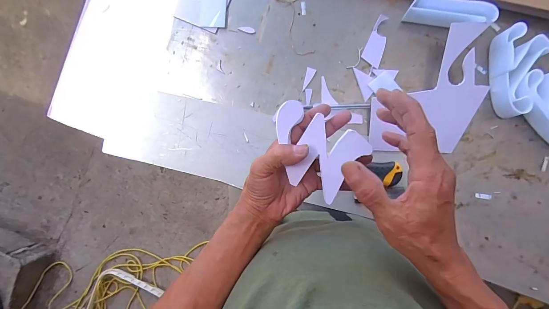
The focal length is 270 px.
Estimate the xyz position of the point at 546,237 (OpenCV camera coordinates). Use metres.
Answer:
(0.443, 0.135, 0.442)

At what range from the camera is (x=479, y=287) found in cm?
24.8

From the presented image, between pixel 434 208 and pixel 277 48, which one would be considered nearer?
pixel 434 208

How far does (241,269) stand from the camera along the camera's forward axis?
33.1 centimetres

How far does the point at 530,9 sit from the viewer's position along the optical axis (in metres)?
0.444

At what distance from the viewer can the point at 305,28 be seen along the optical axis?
49.6cm

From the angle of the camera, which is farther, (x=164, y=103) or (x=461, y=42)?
(x=164, y=103)

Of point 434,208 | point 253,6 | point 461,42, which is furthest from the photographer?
point 253,6

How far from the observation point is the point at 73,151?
137.1cm

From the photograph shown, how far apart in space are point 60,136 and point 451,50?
1.644 metres

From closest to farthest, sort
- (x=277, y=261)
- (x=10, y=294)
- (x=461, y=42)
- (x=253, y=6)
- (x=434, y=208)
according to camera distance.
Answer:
(x=434, y=208) → (x=277, y=261) → (x=461, y=42) → (x=253, y=6) → (x=10, y=294)

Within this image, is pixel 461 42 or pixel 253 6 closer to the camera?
pixel 461 42

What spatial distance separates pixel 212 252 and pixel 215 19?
41.9 centimetres

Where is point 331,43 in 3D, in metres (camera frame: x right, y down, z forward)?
(0.102, -0.199, 0.488)

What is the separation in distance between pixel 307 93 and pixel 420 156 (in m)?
0.290

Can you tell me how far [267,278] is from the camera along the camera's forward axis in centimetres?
28.0

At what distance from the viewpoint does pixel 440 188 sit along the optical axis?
0.223 meters

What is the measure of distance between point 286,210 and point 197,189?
1041mm

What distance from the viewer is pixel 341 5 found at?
492 millimetres

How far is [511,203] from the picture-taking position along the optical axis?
1.467ft

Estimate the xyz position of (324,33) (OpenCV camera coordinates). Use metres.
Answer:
(0.090, -0.218, 0.491)

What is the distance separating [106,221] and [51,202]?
0.322 m

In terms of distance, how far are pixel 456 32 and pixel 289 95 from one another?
0.919 ft
